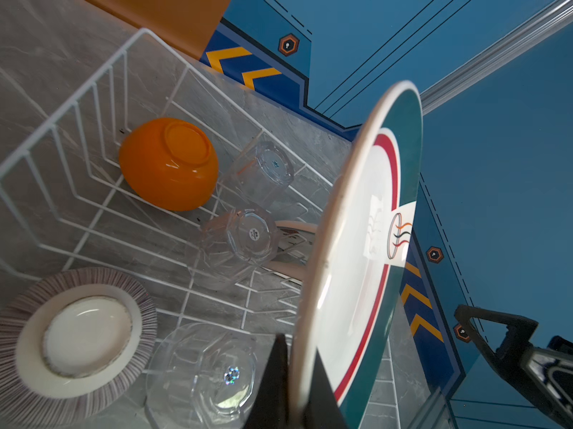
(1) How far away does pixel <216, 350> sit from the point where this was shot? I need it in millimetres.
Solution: Depth: 201 millimetres.
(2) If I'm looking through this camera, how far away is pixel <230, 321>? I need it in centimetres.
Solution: It's roughly 33.0 centimetres from the lens.
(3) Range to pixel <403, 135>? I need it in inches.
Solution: Maybe 5.9 inches.
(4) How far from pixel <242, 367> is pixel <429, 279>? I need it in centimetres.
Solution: Best guess: 67.1 centimetres.
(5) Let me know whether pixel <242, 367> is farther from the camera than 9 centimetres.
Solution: Yes.
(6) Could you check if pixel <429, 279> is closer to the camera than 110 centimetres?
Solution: Yes.
